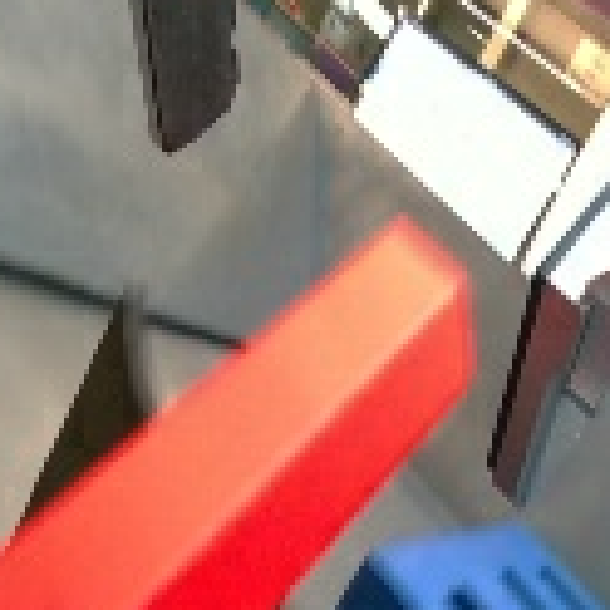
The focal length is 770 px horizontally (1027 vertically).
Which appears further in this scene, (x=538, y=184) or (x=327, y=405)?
(x=538, y=184)

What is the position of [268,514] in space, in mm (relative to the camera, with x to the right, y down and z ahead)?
(-7, 30, 145)

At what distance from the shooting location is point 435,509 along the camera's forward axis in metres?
0.559

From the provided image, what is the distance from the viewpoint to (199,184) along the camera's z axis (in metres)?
0.516

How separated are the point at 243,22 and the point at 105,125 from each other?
0.194 metres

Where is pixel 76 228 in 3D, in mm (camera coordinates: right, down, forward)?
(-119, -29, 405)

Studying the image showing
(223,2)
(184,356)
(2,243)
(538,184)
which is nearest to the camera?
(223,2)

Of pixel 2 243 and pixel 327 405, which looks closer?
pixel 327 405

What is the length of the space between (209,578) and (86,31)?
0.353m

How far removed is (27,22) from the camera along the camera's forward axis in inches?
15.68

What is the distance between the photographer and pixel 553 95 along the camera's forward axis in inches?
142.55

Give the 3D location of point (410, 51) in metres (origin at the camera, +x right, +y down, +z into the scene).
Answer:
(0.333, -0.594, 2.488)

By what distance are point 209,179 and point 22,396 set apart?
9.96 inches

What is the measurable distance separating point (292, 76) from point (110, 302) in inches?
11.66

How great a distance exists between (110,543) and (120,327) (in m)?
0.074

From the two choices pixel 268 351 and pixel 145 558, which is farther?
pixel 268 351

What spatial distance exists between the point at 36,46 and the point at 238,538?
0.319 meters

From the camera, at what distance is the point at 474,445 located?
583 millimetres

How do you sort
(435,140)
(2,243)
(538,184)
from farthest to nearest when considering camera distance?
(435,140), (538,184), (2,243)

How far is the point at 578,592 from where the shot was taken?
0.420 meters

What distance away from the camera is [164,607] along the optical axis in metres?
0.128

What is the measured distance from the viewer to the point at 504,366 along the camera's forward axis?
0.589 meters

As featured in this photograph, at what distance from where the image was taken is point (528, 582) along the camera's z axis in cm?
36.5
